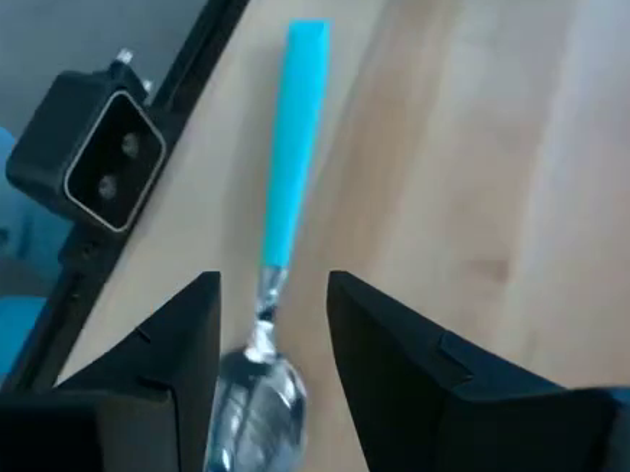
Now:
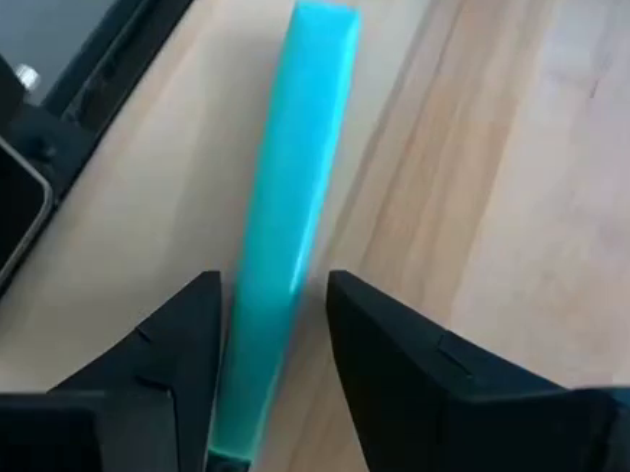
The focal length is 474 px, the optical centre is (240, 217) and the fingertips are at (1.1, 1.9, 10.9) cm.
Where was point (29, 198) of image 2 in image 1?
[155, 148]
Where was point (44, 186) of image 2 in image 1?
[161, 143]
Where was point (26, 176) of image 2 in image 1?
[154, 137]
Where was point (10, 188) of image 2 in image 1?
[147, 141]
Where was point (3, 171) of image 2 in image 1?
[144, 132]
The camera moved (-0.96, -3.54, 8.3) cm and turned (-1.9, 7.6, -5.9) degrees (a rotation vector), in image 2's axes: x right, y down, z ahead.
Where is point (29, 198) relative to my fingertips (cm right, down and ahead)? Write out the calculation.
In image 1: (155, 148)
Lens distortion: small
Corrected for the turn = (155, 148) rotated by (1.9, -7.6, 5.9) degrees = (96, 117)
Parallax in y = 117 − 198 = -81 px
Pixels from centre = 117 − 217 = -100 px
Depth = (focal length × move down − pixels from centre × move ahead) / parallax = (474 × (-3.54) − (-100) × 8.3) / (-81) = (-1677.96 − (-830)) / (-81) = -847.96 / (-81) = 10.5 cm
Right of the camera = (x − centre x) × depth / focal length = (29 − 240) × 10.5 / 474 = -4.7 cm
Down from the camera = (y − centre y) × depth / focal length = (198 − 217) × 10.5 / 474 = -0.4 cm
Offset = (right, down, depth) − fingertips = (-4.7, -0.4, 10.5) − (1.1, 1.9, 10.9) = (-5.8, -2.3, -0.4) cm
If I closed now, would that point be between the fingertips? no
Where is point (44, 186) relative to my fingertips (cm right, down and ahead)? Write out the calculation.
In image 1: (161, 143)
Lens distortion: small
Corrected for the turn = (161, 143) rotated by (1.9, -7.6, 5.9) degrees = (103, 113)
Parallax in y = 113 − 186 = -73 px
Pixels from centre = 113 − 217 = -104 px
Depth = (focal length × move down − pixels from centre × move ahead) / parallax = (474 × (-3.54) − (-104) × 8.3) / (-73) = (-1677.96 − (-863.2)) / (-73) = -814.76 / (-73) = 11.2 cm
Right of the camera = (x − centre x) × depth / focal length = (44 − 240) × 11.2 / 474 = -4.6 cm
Down from the camera = (y − centre y) × depth / focal length = (186 − 217) × 11.2 / 474 = -0.7 cm
Offset = (right, down, depth) − fingertips = (-4.6, -0.7, 11.2) − (1.1, 1.9, 10.9) = (-5.7, -2.6, 0.3) cm
If I closed now, would that point be between the fingertips? no
